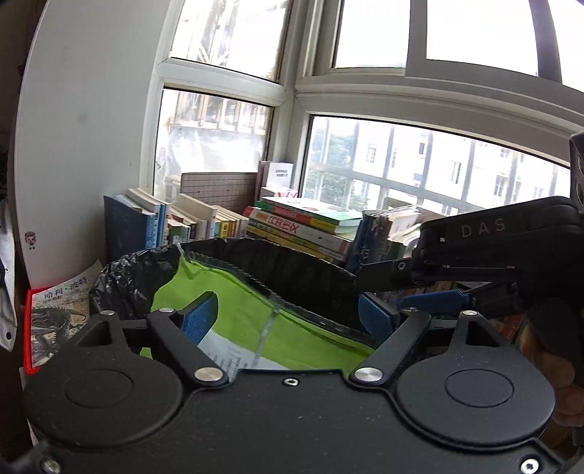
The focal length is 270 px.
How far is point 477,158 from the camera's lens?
0.550 meters

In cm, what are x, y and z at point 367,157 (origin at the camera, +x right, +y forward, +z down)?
(22.9, 77.2, -21.5)

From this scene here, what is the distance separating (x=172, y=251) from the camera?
336 mm

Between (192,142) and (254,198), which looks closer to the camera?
(192,142)

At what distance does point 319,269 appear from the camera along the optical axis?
347mm

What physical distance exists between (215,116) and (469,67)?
0.650 m

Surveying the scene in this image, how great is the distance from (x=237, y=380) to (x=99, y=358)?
4.0cm

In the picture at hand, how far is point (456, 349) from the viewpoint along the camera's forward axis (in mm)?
64

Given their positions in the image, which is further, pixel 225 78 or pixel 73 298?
pixel 225 78

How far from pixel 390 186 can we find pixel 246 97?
477 millimetres

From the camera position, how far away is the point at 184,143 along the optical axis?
64.5 centimetres

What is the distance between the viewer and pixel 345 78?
0.646m

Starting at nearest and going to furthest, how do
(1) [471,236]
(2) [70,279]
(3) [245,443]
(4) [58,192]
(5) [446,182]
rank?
(3) [245,443], (1) [471,236], (4) [58,192], (2) [70,279], (5) [446,182]

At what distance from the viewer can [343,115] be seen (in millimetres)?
712

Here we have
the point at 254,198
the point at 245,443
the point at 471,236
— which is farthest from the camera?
the point at 254,198

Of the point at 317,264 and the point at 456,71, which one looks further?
the point at 456,71

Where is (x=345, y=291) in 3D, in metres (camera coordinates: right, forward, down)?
(0.066, 0.316, 0.073)

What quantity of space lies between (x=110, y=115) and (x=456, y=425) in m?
0.645

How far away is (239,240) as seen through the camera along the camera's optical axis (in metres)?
0.376

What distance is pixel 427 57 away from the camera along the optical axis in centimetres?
47.6

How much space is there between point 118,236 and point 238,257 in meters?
0.277

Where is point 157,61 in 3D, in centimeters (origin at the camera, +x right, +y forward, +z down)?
(-30.5, 48.3, -38.5)

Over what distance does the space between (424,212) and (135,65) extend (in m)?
0.738
